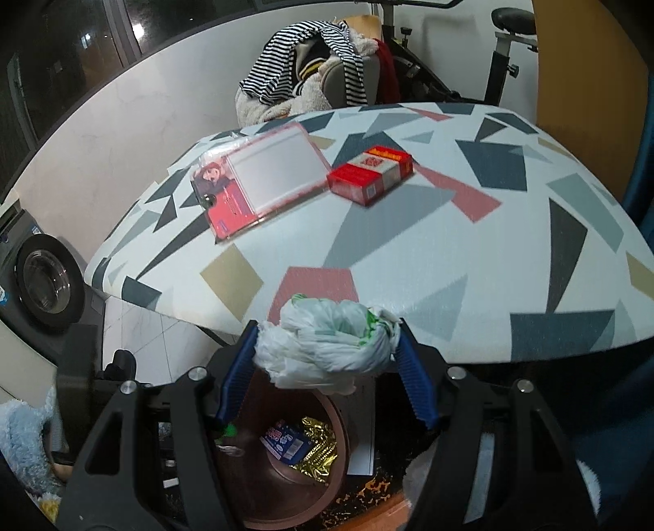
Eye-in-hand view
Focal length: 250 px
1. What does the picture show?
A gripper holds a crumpled white plastic bag above a bin with wrappers in it, beside a table with a geometric pattern.
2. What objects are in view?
Table, plastic bag, red box, pink package, bin, washing machine, exercise bike, clothes
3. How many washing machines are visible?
There is one washing machine.
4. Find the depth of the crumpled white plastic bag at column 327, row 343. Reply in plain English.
Depth: 9.8 cm.
